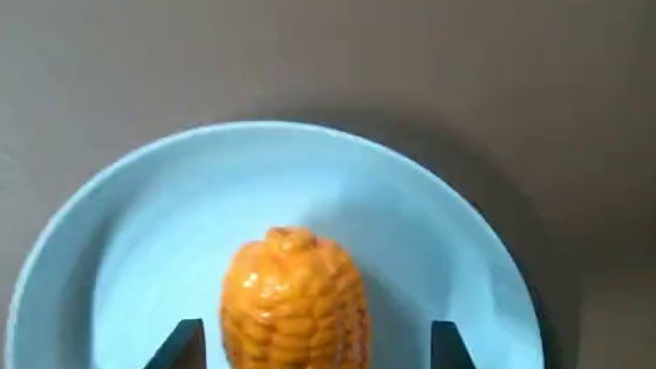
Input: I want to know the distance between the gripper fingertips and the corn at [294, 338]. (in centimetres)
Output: 2.3 cm
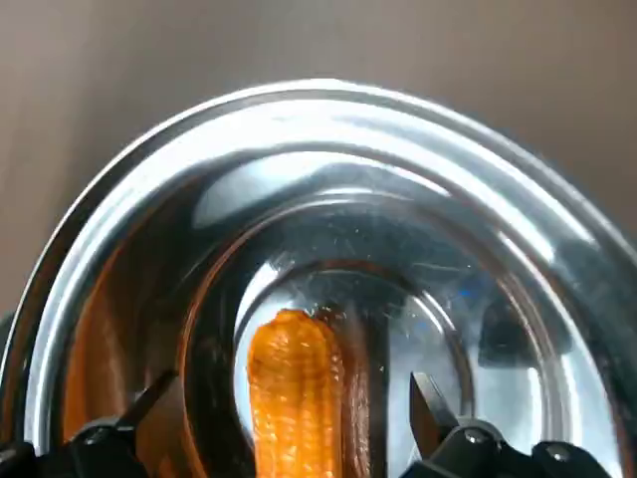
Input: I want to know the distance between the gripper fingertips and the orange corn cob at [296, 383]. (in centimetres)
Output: 1.5 cm
